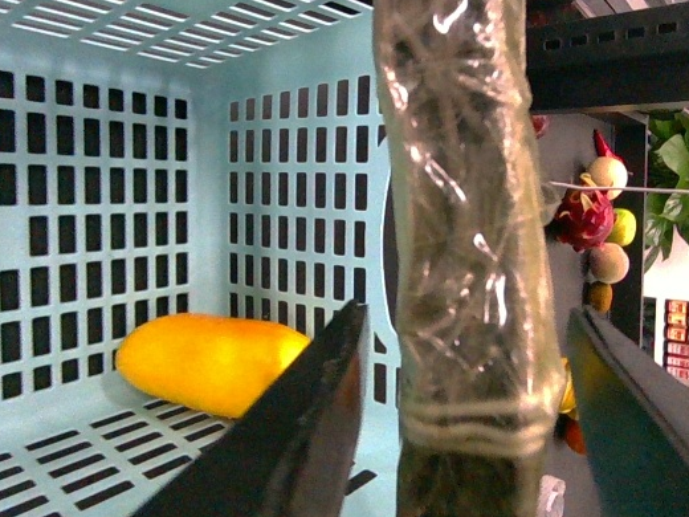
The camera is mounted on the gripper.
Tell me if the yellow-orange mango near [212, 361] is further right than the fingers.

No.

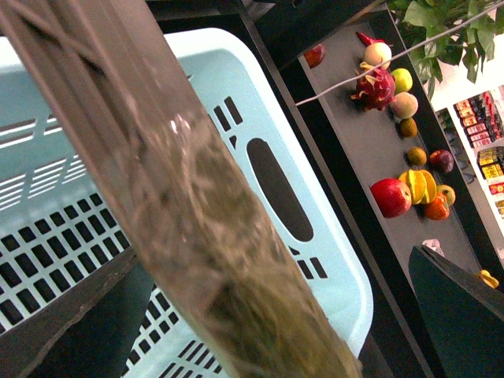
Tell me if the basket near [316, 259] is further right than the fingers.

Yes.

